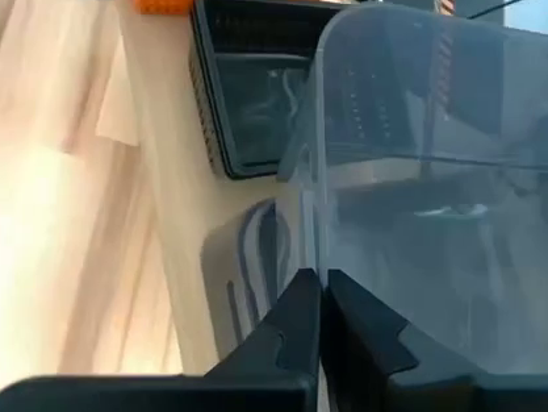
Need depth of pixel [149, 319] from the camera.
41.2 cm
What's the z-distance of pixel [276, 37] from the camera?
31.5 cm
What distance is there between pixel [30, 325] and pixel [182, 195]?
19.6 cm
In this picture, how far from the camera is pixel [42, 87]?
39.9 cm
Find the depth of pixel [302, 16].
29.7 cm
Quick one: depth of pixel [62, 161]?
39.7 cm
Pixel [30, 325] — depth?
36.5 cm
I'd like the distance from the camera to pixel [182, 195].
29.2 cm
